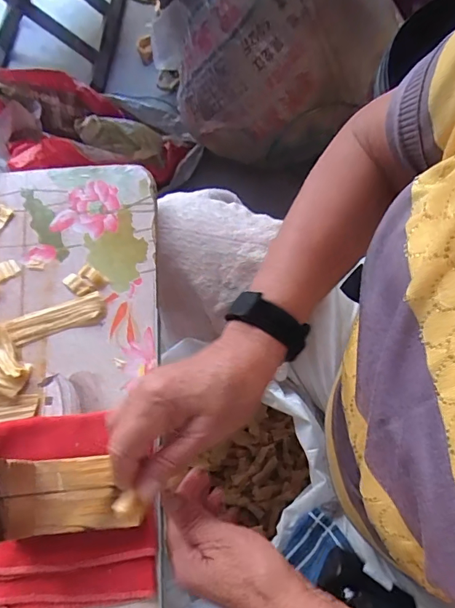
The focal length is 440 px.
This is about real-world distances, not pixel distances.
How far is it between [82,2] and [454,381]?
146.0cm

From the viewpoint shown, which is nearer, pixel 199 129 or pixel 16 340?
pixel 16 340

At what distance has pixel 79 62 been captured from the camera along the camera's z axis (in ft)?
4.247

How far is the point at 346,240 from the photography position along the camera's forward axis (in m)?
0.340

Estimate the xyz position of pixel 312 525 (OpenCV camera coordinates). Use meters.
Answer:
(0.091, 0.238, 0.432)

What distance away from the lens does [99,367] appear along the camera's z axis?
426 mm

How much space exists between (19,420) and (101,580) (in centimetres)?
15.8

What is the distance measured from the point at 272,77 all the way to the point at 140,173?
1.766ft

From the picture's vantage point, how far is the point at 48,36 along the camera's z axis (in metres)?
1.231

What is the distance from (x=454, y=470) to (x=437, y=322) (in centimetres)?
7.8

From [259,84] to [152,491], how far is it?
856mm

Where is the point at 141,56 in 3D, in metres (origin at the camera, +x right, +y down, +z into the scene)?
(-0.226, -0.656, 1.324)

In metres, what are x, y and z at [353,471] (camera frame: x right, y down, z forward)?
(0.111, 0.148, 0.358)

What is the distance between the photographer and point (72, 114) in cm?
110.7

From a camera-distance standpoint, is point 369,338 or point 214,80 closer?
point 369,338

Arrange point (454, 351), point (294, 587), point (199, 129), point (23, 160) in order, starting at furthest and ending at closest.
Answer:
point (199, 129), point (23, 160), point (294, 587), point (454, 351)

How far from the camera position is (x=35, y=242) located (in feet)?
1.595

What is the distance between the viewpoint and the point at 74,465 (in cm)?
37.1

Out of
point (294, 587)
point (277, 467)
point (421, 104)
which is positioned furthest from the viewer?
point (277, 467)

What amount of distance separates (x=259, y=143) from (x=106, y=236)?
23.30 inches

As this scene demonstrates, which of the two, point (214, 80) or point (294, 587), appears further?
point (214, 80)

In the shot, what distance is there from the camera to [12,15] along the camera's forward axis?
1.257 metres

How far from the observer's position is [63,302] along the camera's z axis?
0.453m
